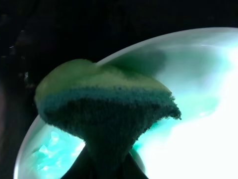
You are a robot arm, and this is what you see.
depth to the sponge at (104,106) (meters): 0.067
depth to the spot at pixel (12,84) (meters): 0.076
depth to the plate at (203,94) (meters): 0.101
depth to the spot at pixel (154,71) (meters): 0.087
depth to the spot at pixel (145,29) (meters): 0.078
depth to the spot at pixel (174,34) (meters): 0.080
